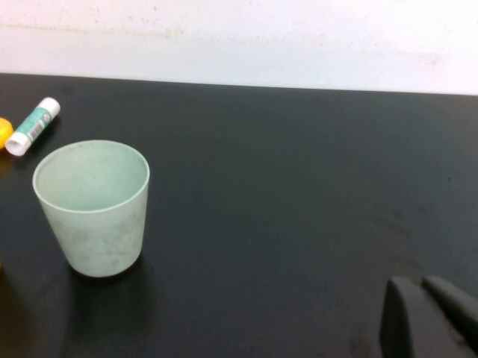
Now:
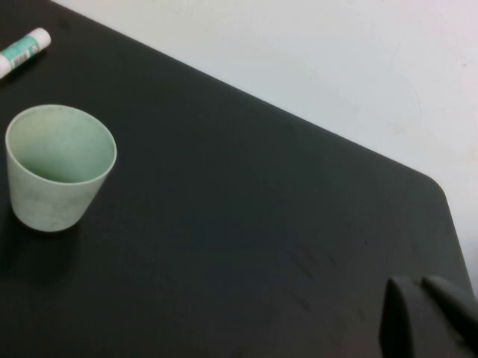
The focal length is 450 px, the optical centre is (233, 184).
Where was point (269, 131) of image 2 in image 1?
[299, 111]
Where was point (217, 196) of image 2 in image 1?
[271, 186]
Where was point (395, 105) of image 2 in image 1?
[418, 35]
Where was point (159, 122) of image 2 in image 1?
[187, 140]
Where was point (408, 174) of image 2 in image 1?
[464, 101]
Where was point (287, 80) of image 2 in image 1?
[297, 57]
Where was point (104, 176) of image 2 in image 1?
[143, 190]
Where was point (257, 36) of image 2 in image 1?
[250, 25]
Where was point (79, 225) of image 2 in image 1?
[142, 257]
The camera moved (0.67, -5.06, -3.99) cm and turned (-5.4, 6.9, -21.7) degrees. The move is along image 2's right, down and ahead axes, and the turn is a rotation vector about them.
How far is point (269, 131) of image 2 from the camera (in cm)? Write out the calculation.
In image 1: (299, 111)
Lens distortion: small
With the camera's turn undone = (299, 111) rotated by (5.4, -6.9, 21.7) degrees = (277, 89)
Disparity in y = 89 - 131 = -42 px
Pixels from centre = 89 - 184 = -95 px
Depth = (focal length * move down - pixels from centre * move ahead) / disparity = (450 * (-5.06) - (-95) * (-3.99)) / (-42) = (-2277 - 379.05) / (-42) = -2656.05 / (-42) = 63.2 cm
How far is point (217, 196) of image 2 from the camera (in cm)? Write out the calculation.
In image 1: (271, 186)
Lens distortion: small
With the camera's turn undone = (271, 186) rotated by (5.4, -6.9, 21.7) degrees = (223, 148)
Disparity in y = 148 - 196 = -48 px
Pixels from centre = 148 - 184 = -36 px
Depth = (focal length * move down - pixels from centre * move ahead) / disparity = (450 * (-5.06) - (-36) * (-3.99)) / (-48) = (-2277 - 143.64) / (-48) = -2420.64 / (-48) = 50.4 cm
